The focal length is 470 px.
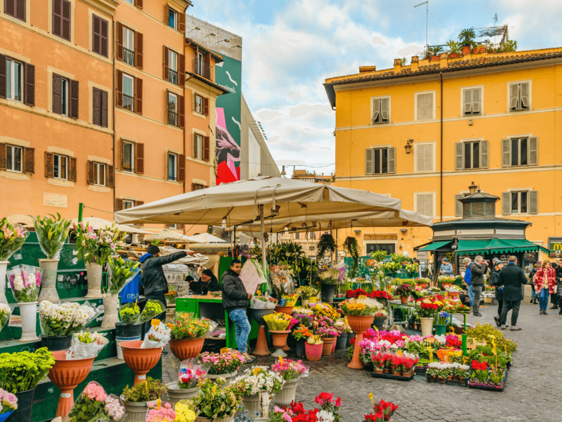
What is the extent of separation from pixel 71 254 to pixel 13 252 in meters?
1.01

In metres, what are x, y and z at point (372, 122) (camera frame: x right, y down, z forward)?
(6.08, -5.90, 30.92)

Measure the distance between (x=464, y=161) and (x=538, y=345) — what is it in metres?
21.5

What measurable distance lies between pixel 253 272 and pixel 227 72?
29.3 metres

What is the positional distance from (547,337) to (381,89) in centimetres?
2332

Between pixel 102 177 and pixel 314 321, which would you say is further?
pixel 102 177

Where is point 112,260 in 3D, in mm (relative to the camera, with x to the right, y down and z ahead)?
(-1682, 490, 4688)

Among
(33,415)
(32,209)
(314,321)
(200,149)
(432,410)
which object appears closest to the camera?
(33,415)

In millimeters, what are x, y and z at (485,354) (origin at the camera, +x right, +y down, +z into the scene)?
(3044, 2126, 6893)

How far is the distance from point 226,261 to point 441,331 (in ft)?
14.5

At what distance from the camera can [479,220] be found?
792 inches

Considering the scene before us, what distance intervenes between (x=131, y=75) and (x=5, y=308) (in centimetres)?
2036

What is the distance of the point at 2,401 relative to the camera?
2.91 meters

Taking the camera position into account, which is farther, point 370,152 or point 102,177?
point 370,152

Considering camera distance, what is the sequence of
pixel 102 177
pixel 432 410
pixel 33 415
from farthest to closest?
pixel 102 177 > pixel 432 410 > pixel 33 415

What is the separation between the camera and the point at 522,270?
10.7 m

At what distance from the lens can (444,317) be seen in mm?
9237

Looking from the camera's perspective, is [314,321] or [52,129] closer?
[314,321]

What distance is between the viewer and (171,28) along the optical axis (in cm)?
2460

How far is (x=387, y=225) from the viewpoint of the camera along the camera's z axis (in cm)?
1175

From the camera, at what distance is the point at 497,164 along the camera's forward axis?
28397mm

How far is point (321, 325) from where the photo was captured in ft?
26.1

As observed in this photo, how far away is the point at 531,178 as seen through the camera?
27.5 m
